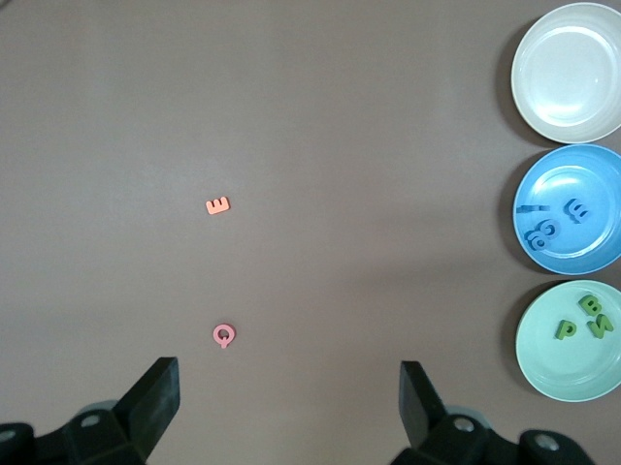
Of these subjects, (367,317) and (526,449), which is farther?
(367,317)

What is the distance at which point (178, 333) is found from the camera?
59.8cm

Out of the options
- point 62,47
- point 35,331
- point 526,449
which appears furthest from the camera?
point 35,331

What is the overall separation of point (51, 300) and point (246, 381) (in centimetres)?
33.4

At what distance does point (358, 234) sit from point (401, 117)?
19.0cm

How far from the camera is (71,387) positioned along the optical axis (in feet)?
1.98

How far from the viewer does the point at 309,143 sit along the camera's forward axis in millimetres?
571

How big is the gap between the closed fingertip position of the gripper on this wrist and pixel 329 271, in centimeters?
42.9

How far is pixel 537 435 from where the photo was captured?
0.322ft

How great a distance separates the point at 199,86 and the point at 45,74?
0.751 feet

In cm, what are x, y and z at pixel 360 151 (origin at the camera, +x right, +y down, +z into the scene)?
(7.1, -13.0, 57.3)

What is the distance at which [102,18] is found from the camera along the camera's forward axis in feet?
1.80

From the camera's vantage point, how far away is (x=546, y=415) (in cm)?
62.2

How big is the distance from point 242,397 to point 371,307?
25.7 centimetres

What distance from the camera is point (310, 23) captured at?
1.814ft

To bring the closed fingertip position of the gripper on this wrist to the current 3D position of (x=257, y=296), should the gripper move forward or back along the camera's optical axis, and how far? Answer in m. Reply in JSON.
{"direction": "forward", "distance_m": 0.430}

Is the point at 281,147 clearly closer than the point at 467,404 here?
Yes

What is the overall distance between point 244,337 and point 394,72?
1.549 ft

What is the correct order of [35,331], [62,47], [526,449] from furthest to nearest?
[35,331] > [62,47] > [526,449]

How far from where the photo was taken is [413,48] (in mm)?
559

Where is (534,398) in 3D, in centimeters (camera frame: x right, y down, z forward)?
(36.6, 27.0, 61.9)

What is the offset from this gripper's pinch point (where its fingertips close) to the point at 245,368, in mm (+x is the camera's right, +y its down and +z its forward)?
(-100, 151, 442)

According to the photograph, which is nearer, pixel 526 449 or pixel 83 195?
pixel 526 449

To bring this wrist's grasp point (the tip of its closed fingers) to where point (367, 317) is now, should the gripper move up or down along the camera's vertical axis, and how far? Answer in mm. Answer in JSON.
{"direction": "down", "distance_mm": 67}

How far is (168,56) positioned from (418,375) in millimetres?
584

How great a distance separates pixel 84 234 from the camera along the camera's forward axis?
57.9 centimetres

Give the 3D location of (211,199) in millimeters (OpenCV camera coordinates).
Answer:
(-157, -58, 577)
